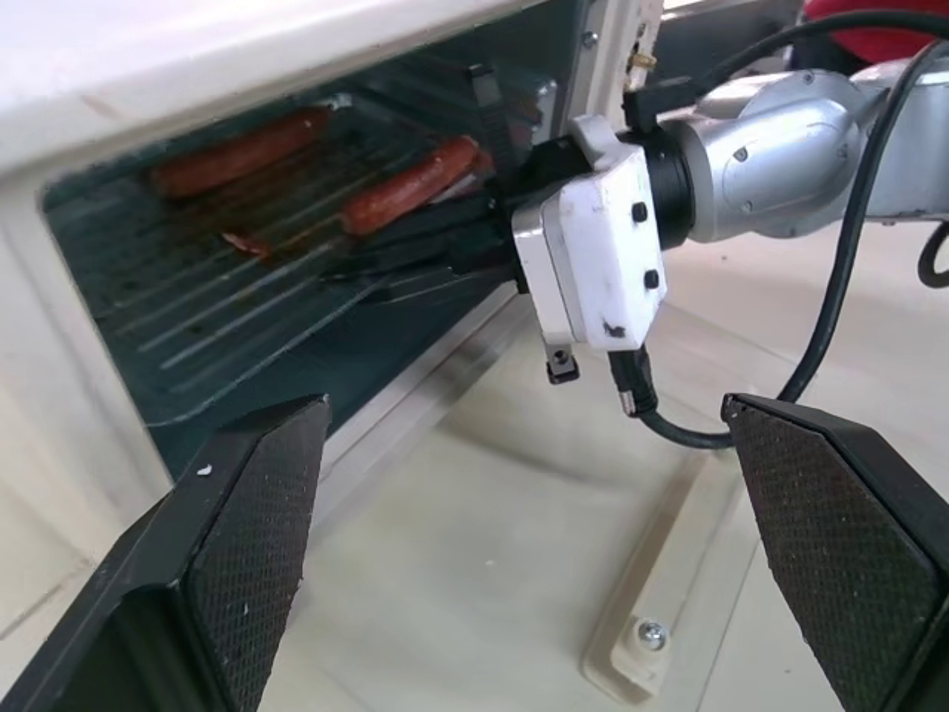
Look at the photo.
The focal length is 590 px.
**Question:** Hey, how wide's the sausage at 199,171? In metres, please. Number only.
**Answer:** 0.019

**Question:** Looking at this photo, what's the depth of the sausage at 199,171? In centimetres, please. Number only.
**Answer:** 28.0

